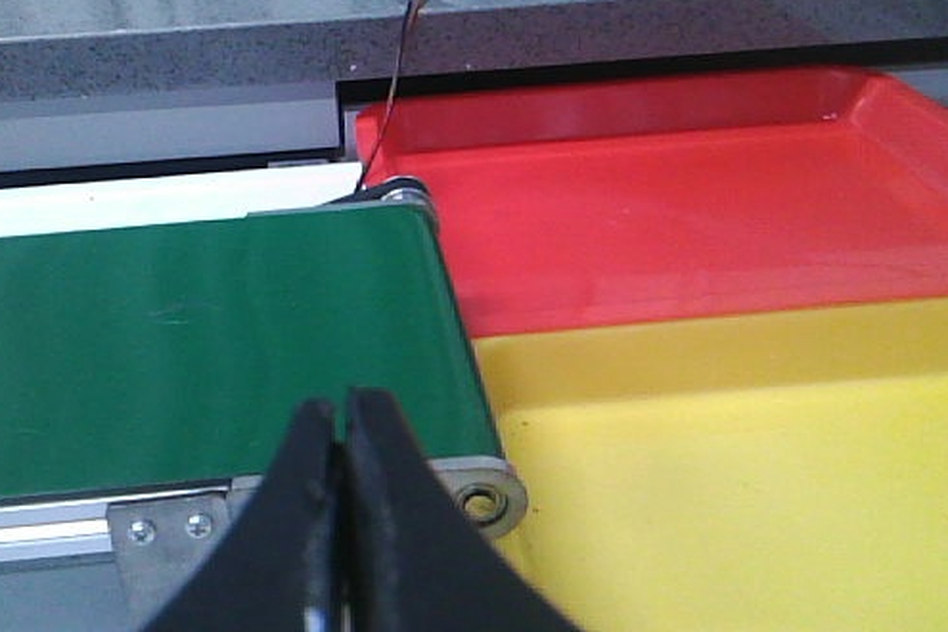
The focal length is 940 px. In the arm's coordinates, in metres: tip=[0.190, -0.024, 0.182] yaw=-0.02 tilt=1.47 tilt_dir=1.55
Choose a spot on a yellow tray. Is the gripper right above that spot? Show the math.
Yellow tray: pixel (738, 477)
Spot straight below the gripper: below the image
Error right in the image ≈ 0.131 m
Error up in the image ≈ 0.172 m
Image right, in the arm's axes = (cos(yaw), sin(yaw)) = (cos(-0.02), sin(-0.02)) = (1.000, -0.020)
Image up, in the arm's axes = (-sin(yaw), cos(yaw)) = (0.020, 1.000)
Move = error right × image right + error up × image up = 0.131 × (1.000, -0.020) + 0.172 × (0.020, 1.000) = (0.134, 0.169) m
Target = tip + move = (0.190, -0.024) + (0.134, 0.169) = (0.324, 0.145) m
Distance to move = √(0.134² + 0.169²) = 0.216 m
Lined up (within 0.02 m)? 0.216 ≥ 0.02, so no
